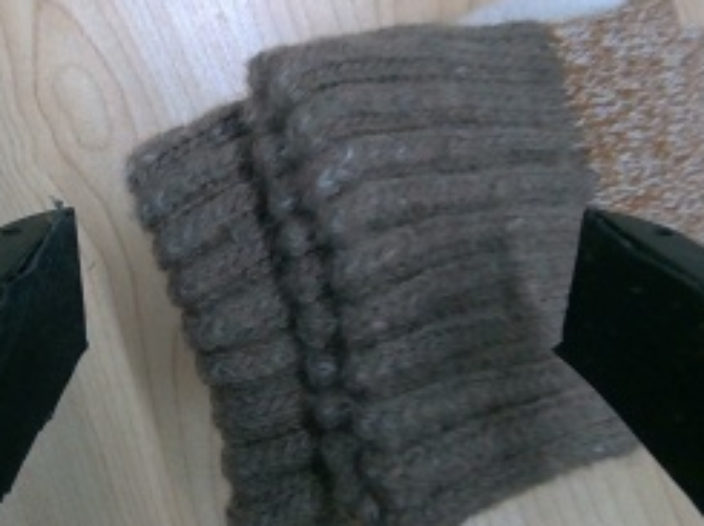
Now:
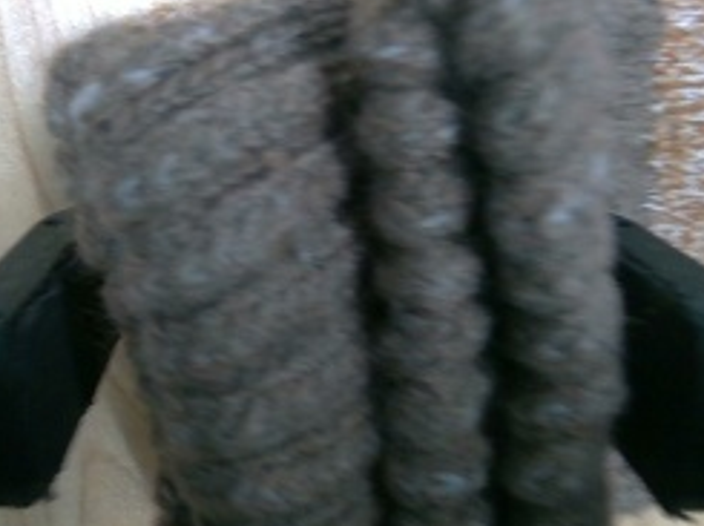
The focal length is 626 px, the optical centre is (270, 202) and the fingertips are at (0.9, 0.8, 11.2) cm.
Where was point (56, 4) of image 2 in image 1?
[170, 109]
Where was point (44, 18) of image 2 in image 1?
[163, 120]
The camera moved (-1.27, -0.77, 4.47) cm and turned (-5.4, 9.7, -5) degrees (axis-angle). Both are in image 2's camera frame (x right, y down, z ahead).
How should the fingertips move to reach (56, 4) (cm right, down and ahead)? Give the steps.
Same point in image 1: (170, 109)
Lens distortion: small
Without the rotation = (170, 109) rotated by (5.4, -9.7, 5) degrees = (66, 28)
Parallax in y = 28 - 4 = 24 px
Pixels from centre = 28 - 202 = -174 px
Depth = (focal length * move down - pixels from centre * move ahead) / parallax = (626 * (-0.77) - (-174) * 4.47) / 24 = (-482.02 - (-777.78)) / 24 = 295.76 / 24 = 12.3 cm
Right of the camera = (x - centre x) * depth / focal length = (56 - 270) * 12.3 / 626 = -4.2 cm
Down from the camera = (y - centre y) * depth / focal length = (4 - 202) * 12.3 / 626 = -3.9 cm
From the fingertips = (right, down, depth) - fingertips = (-4.2, -3.9, 12.3) - (0.9, 0.8, 11.2) = (-5.1, -4.7, 1.1) cm
Is that point where the fingertips would close? no
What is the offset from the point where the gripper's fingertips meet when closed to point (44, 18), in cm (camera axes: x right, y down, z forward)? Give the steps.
Same point in image 1: (163, 120)
Lens distortion: small
Without the rotation = (163, 120) rotated by (5.4, -9.7, 5) degrees = (57, 39)
Parallax in y = 39 - 18 = 21 px
Pixels from centre = 39 - 202 = -163 px
Depth = (focal length * move down - pixels from centre * move ahead) / parallax = (626 * (-0.77) - (-163) * 4.47) / 21 = (-482.02 - (-728.61)) / 21 = 246.59 / 21 = 11.7 cm
Right of the camera = (x - centre x) * depth / focal length = (44 - 270) * 11.7 / 626 = -4.2 cm
Down from the camera = (y - centre y) * depth / focal length = (18 - 202) * 11.7 / 626 = -3.4 cm
From the fingertips = (right, down, depth) - fingertips = (-4.2, -3.4, 11.7) - (0.9, 0.8, 11.2) = (-5.1, -4.2, 0.5) cm
Is that point where the fingertips would close? no
